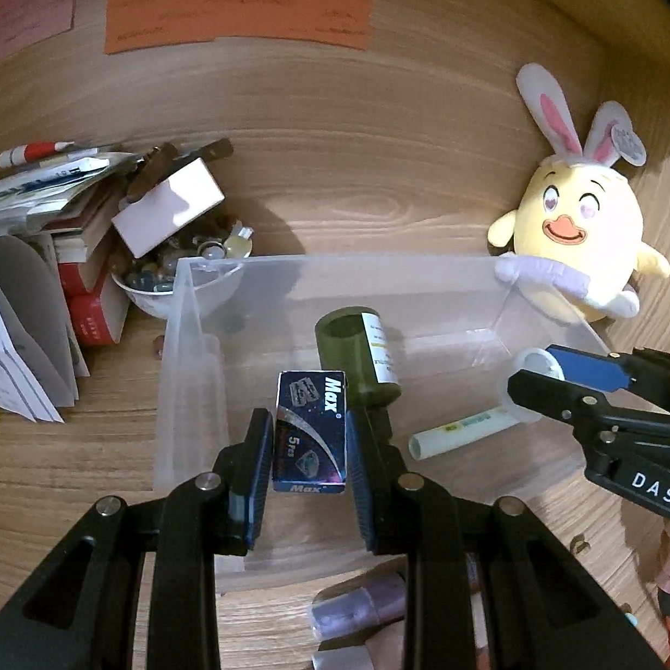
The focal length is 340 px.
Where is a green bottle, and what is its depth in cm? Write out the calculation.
Pixel: (351, 339)
Edges: (340, 308), (369, 407)
Size in the image = sqrt((369 - 340)**2 + (407 - 308)**2) = 103 px
True size ~ 5.9 cm
Depth = focal length * true size / size in the image = 340 * 5.9 / 103 = 19.5 cm
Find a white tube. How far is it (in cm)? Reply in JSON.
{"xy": [430, 443], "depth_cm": 16.9}
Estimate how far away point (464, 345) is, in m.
0.255
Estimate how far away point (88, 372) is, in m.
0.202
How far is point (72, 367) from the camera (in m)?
0.184
